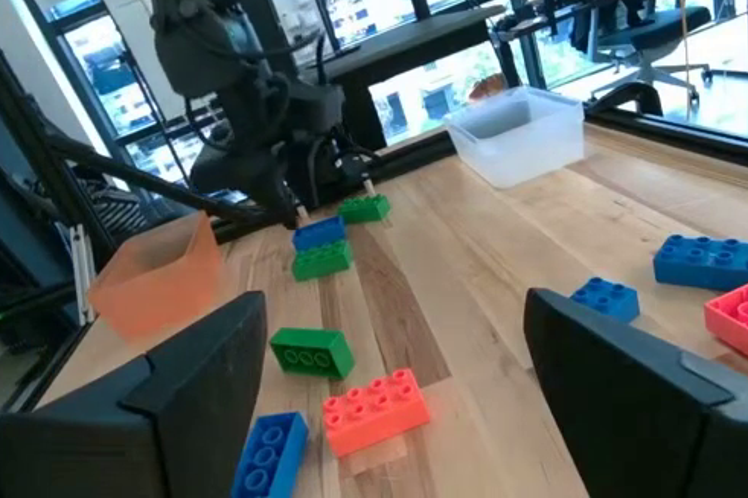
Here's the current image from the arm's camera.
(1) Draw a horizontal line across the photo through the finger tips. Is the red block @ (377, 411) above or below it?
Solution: Below.
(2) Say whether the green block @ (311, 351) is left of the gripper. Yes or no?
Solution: Yes.
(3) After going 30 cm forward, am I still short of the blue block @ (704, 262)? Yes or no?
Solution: No.
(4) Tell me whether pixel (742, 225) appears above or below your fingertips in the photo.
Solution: Above.
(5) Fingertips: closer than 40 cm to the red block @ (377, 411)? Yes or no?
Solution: Yes.
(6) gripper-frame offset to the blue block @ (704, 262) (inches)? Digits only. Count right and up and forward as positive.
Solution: [8.7, -3.2, 7.9]
